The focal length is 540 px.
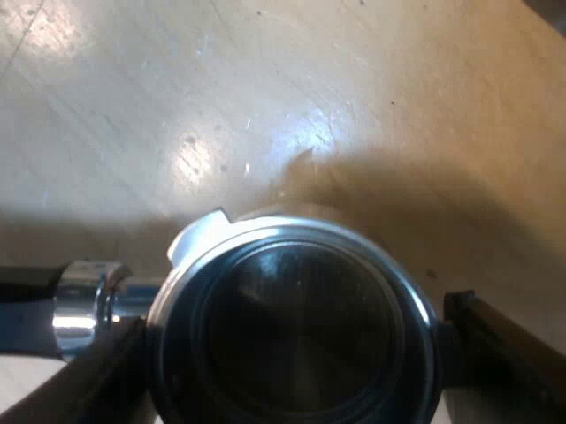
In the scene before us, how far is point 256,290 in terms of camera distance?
12.5 cm

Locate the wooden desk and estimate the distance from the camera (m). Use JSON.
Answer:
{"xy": [264, 88], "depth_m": 0.162}

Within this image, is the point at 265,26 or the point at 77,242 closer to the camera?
the point at 265,26

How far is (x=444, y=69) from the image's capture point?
0.501 ft

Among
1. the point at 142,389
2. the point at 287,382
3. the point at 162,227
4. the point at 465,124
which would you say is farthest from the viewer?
the point at 162,227

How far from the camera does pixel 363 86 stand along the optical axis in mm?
157

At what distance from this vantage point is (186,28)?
161 mm

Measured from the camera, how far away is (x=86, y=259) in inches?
7.27

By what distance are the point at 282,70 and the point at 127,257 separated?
0.08 m

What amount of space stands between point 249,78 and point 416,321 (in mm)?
92

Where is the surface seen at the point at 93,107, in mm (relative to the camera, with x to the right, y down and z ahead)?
(-62, -36, 172)

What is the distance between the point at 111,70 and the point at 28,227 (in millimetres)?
62

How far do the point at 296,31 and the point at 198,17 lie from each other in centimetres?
2.9

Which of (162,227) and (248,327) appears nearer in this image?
(248,327)

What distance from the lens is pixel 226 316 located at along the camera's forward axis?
0.12 meters

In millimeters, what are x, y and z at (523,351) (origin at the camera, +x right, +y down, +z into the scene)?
(38, 21, 90)

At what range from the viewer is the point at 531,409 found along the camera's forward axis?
0.08m

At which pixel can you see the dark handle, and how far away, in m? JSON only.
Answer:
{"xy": [22, 283], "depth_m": 0.140}

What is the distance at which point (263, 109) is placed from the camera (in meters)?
0.16
